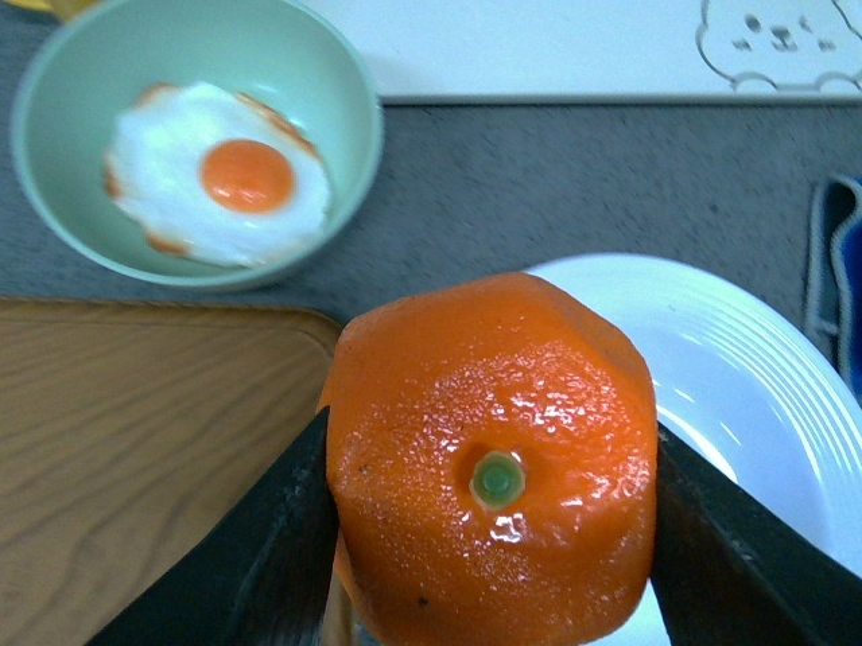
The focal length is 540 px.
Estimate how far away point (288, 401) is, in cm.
22.5
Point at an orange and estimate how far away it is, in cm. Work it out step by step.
Position in the image: (490, 458)
Edge pixels: (327, 459), (655, 459)
Span in the image = 655 − 327 = 328 px
Actual span ≈ 5.1 cm
Distance from the camera = focal length × actual span ÷ span in the image = 540 × 5.1 ÷ 328 = 8.4 cm
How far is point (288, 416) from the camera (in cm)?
22.3
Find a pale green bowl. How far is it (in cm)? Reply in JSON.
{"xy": [68, 135], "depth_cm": 21.3}
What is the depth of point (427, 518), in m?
0.080
